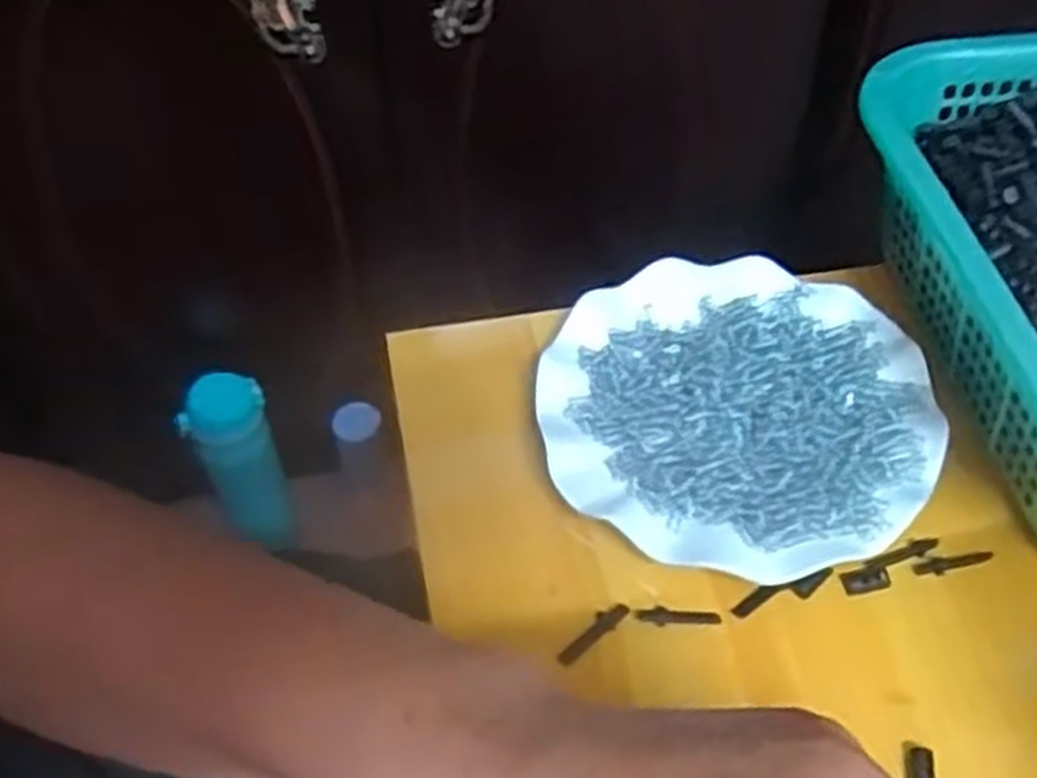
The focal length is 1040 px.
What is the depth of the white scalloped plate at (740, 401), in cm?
49.0
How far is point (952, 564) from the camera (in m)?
0.457
